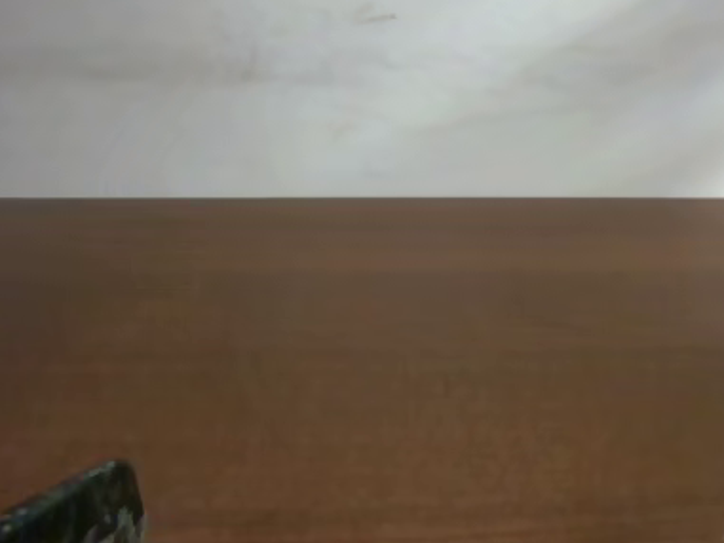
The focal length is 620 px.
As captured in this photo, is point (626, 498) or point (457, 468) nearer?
point (626, 498)

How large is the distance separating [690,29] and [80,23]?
54.3cm

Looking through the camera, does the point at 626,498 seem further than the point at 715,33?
No

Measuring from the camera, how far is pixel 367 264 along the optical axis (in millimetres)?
509

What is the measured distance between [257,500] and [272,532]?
2.2cm

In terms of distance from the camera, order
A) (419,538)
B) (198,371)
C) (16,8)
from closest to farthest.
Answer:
1. (419,538)
2. (198,371)
3. (16,8)

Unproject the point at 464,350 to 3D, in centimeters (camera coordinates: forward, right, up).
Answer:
(40.0, 6.8, -5.2)

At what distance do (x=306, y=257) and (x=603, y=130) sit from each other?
0.307 m

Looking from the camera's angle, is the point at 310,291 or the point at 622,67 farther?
the point at 622,67

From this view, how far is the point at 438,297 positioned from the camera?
0.459 meters

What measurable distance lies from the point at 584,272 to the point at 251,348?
0.852ft

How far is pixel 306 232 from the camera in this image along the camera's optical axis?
1.857 ft

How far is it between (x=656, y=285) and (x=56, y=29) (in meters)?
0.561

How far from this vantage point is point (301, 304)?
0.463 metres

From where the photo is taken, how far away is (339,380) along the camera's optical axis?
38.3 cm

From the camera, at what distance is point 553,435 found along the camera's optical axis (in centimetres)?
32.7

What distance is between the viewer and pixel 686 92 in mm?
543

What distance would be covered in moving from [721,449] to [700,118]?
37.1cm

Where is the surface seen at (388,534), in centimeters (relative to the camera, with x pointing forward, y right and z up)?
(28.4, 1.3, -12.2)

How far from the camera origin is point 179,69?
1.947ft

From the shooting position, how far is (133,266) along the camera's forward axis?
53.0 cm

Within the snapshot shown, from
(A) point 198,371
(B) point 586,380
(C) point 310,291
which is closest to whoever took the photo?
(B) point 586,380

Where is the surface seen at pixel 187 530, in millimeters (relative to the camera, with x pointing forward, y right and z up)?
(297, -80, -120)
